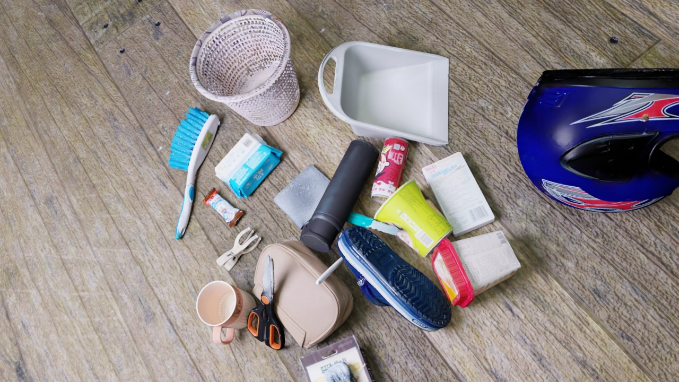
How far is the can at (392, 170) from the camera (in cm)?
100.8
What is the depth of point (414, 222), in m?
0.88
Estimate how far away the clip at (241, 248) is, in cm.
103.8
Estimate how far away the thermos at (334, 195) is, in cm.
98.2
